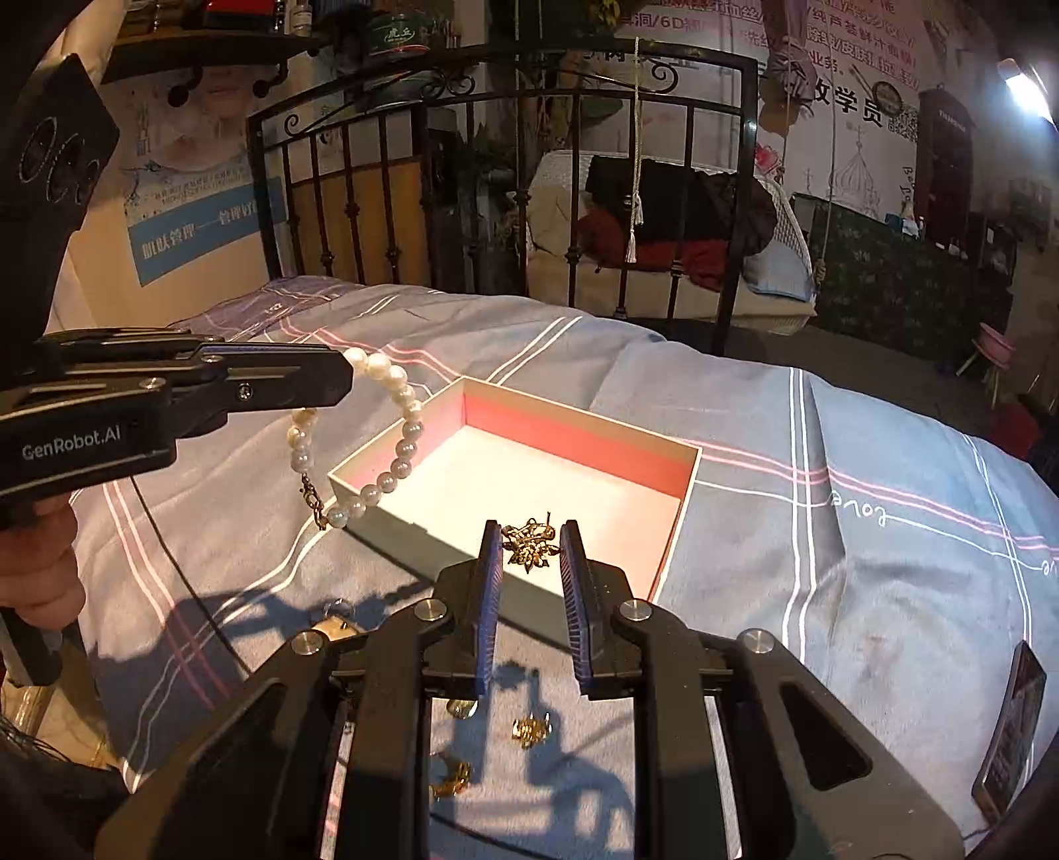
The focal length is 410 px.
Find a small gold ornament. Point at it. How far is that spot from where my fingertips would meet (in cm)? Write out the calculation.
Where the fingertips would meet: at (531, 540), depth ≈ 12.9 cm
Small gold ornament: at (528, 544), depth ≈ 12.5 cm
Ahead = object depth - fingertip depth = 12.5 - 12.9 = -0.4 cm
Right of the fingertips ≈ -0.1 cm
Down from the fingertips ≈ 0.0 cm
Distance = √(ahead² + right² + down²) = √((-0.4)² + (-0.1)² + 0.0²) = 0.4 cm
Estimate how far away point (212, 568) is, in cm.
20.6
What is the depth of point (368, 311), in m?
0.557
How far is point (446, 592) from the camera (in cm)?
8.7
